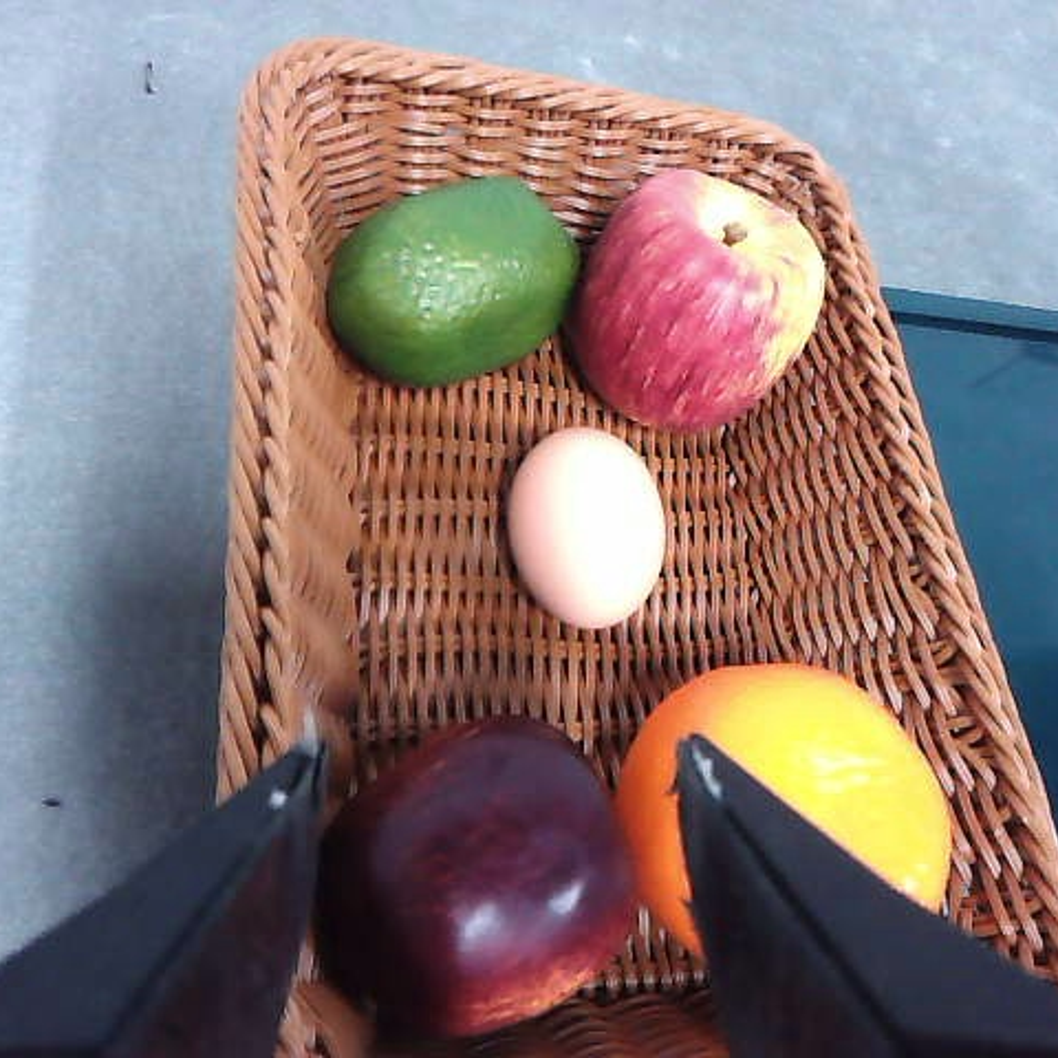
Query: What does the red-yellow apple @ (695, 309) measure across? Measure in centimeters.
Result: I'd say 6.7 cm.
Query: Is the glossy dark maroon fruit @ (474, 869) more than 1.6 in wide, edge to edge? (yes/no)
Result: yes
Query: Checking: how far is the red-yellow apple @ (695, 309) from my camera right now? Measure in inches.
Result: 11.0 in.
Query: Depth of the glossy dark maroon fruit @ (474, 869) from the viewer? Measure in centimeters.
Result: Looks like 19.7 cm.
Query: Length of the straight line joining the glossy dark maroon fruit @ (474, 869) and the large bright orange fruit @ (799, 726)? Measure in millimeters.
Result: That's roughly 85 mm.
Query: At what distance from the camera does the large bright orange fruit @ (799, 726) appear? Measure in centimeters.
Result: It's about 23.3 cm away.
